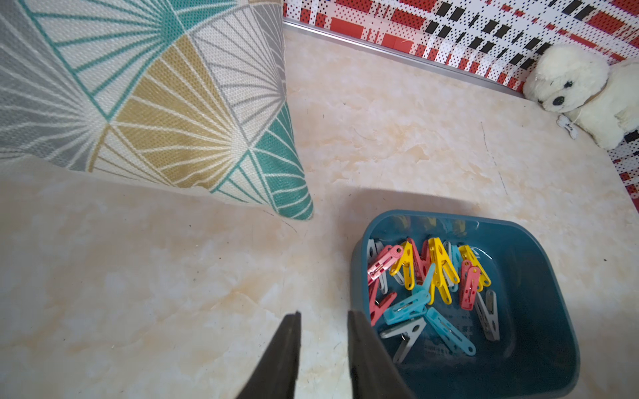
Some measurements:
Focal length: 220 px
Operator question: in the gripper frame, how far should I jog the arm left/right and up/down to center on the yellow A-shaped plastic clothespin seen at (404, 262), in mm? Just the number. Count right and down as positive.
[100, 103]
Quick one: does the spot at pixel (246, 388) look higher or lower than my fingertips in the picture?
lower
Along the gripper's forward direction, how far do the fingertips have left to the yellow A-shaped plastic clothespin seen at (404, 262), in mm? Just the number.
149
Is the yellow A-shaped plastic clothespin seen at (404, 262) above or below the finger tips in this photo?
above
